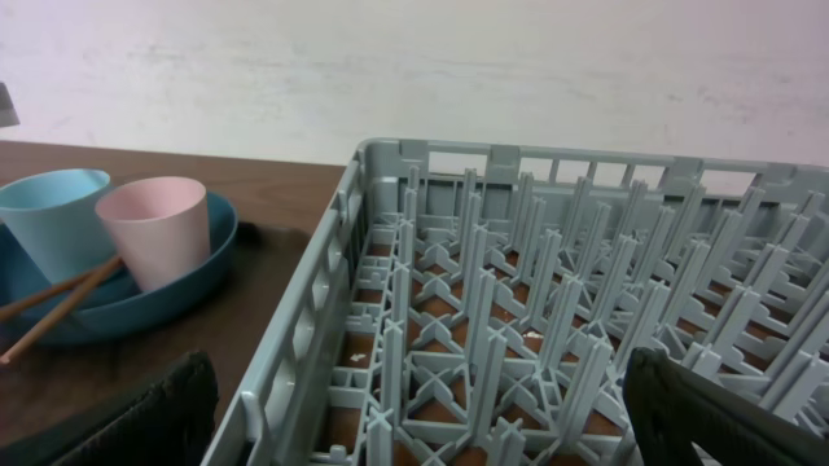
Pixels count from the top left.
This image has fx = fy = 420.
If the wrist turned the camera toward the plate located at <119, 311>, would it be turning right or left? Left
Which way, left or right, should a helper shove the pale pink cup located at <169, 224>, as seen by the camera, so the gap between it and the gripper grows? Left
